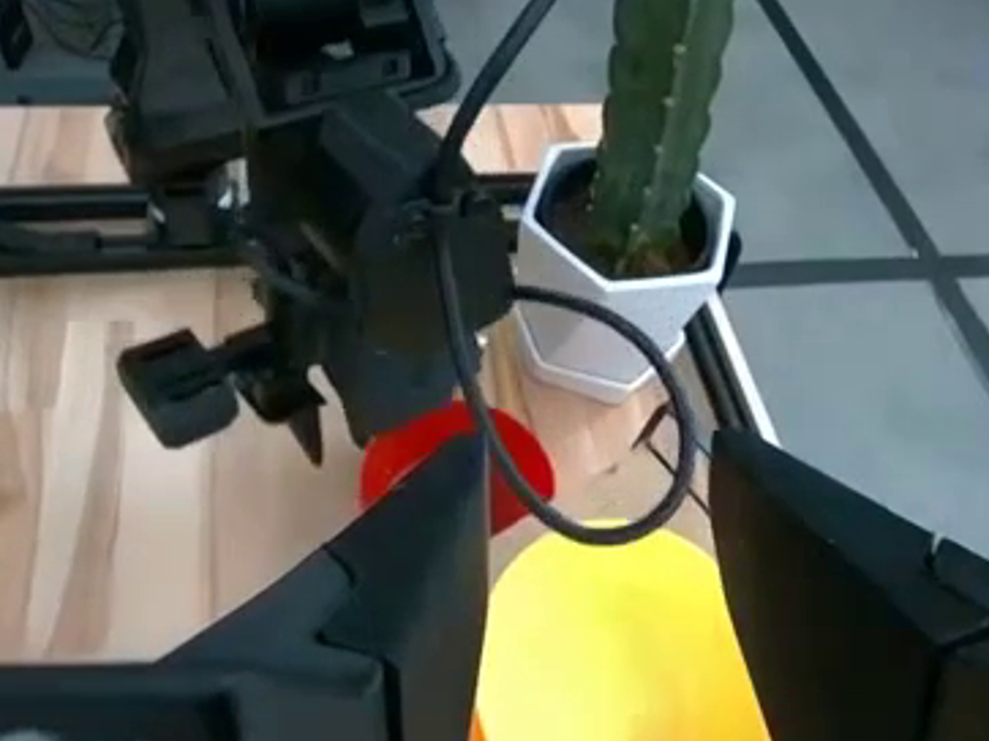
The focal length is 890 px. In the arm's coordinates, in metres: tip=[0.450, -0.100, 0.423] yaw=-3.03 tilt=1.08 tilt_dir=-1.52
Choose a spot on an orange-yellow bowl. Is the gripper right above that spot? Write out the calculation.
Orange-yellow bowl: pixel (622, 663)
Where the gripper would land: below the image
Gap right in the image ~ 0.054 m
Gap up in the image ~ 0.076 m
Image right, in the arm's axes = (cos(yaw), sin(yaw)) = (cos(-3.03), sin(-3.03)) = (-0.994, -0.111)
Image up, in the arm's axes = (-sin(yaw), cos(yaw)) = (0.111, -0.994)
Move = gap right * image right + gap up * image up = 0.054 * (-0.994, -0.111) + 0.076 * (0.111, -0.994) = (-0.045, -0.082) m
Target = tip + move = (0.450, -0.100) + (-0.045, -0.082) = (0.405, -0.182) m
Length of the move = sqrt((-0.045)**2 + (-0.082)**2) = 0.094 m
Lined up (within 0.02 m)? 0.094 >= 0.02, so no
